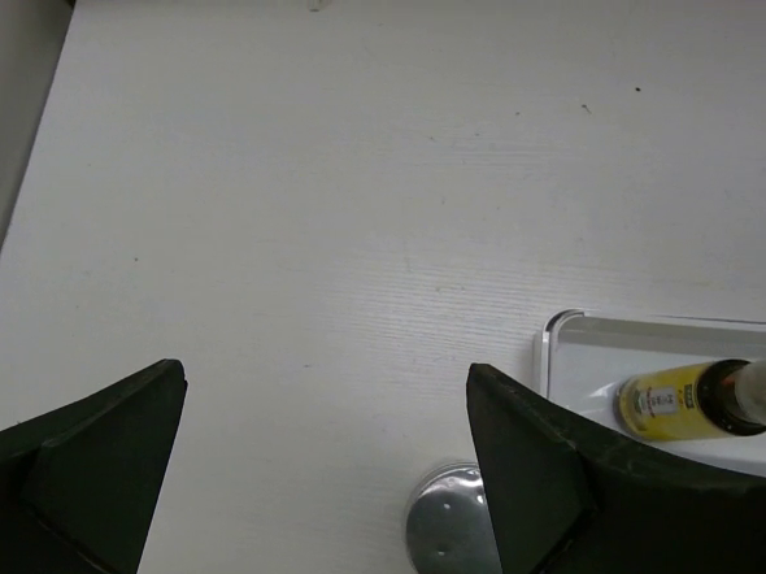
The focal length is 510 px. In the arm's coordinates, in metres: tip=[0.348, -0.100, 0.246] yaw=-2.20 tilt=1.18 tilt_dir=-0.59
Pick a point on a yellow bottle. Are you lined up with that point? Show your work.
Yellow bottle: pixel (669, 401)
Where the gripper would land if lowered vertically: (370, 431)
Offset right in the image ≈ 0.167 m
Offset up in the image ≈ 0.007 m
Image right, in the arm's axes = (cos(yaw), sin(yaw)) = (cos(-2.20), sin(-2.20)) = (-0.589, -0.808)
Image up, in the arm's axes = (-sin(yaw), cos(yaw)) = (0.808, -0.589)
Move = offset right × image right + offset up × image up = 0.167 × (-0.589, -0.808) + 0.007 × (0.808, -0.589) = (-0.093, -0.139) m
New position = tip + move = (0.348, -0.100) + (-0.093, -0.139) = (0.255, -0.239) m
Length of the move = √((-0.093)² + (-0.139)²) = 0.167 m
Lined up (within 0.02 m)? 0.167 ≥ 0.02, so no
